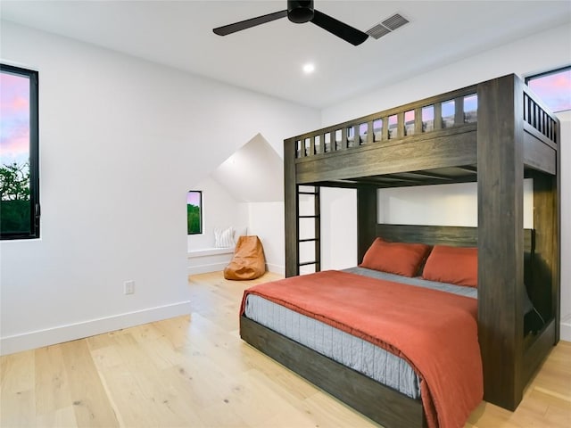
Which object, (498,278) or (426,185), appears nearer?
(498,278)

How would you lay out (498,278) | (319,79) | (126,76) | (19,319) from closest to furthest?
(498,278) → (19,319) → (126,76) → (319,79)

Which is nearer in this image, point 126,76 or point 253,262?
point 126,76

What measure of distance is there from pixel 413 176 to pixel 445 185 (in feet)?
2.54

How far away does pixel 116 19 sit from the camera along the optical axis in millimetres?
2445

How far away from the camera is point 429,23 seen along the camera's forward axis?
99.0 inches

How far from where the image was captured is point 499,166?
5.61 ft

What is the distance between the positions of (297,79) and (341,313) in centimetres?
276

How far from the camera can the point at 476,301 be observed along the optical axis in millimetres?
2051

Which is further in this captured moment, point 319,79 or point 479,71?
point 319,79

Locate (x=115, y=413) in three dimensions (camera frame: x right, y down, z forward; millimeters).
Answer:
(-942, 1105, 1726)

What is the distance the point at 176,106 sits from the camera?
3.32 m

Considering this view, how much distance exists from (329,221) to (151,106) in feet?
8.91

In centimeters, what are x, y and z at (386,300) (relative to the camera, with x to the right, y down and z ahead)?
(69, 59, 212)

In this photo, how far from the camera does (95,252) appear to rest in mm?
2848

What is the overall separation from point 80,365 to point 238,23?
2582 mm

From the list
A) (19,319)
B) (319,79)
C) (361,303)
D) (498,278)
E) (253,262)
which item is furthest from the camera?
(253,262)

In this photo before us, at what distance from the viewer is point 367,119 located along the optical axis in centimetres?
245

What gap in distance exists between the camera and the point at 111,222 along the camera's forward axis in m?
2.93

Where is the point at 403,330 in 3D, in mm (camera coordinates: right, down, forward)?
(613, 604, 1615)

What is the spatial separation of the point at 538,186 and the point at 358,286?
5.84 ft

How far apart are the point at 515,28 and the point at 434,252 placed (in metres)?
2.01

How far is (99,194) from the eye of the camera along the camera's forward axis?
2871mm
